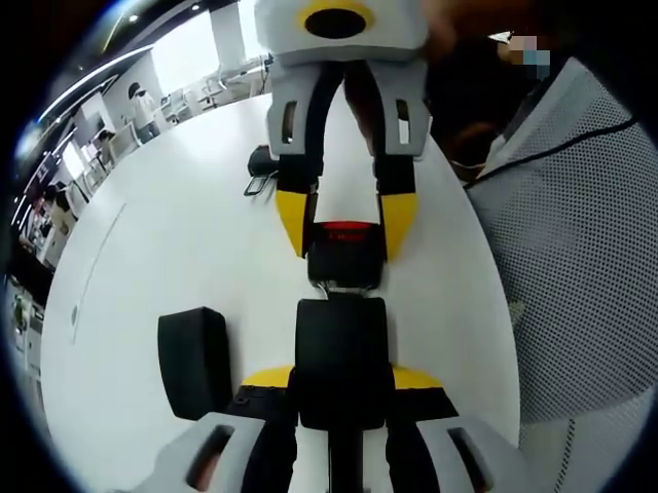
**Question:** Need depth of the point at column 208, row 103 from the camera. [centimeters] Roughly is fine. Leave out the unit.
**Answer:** 262

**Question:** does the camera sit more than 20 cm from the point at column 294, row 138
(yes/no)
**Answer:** no

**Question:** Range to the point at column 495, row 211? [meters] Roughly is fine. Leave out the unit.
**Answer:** 0.17

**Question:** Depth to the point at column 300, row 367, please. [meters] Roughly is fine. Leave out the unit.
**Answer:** 0.10

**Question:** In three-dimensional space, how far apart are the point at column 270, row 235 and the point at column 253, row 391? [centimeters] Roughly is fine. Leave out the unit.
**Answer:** 13

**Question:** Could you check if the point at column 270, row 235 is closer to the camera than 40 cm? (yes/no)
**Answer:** yes

